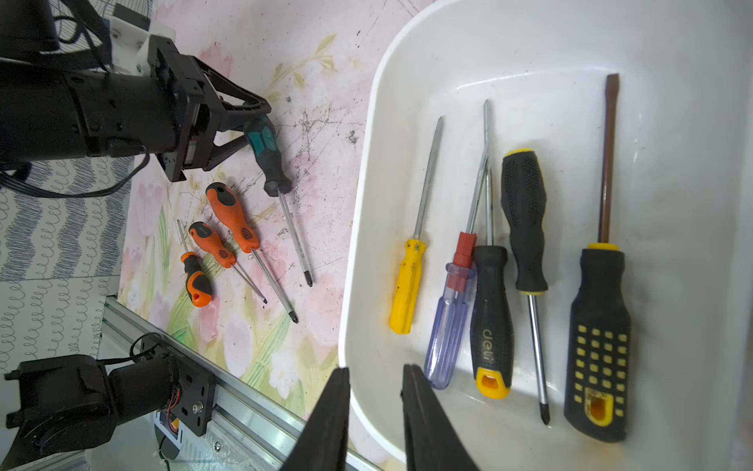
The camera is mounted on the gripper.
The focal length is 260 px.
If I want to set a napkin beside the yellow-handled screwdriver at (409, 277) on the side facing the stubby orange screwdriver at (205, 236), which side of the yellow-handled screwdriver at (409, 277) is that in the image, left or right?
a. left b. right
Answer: a.
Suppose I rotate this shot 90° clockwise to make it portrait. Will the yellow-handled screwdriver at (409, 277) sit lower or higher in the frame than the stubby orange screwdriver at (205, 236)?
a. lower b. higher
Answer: a.
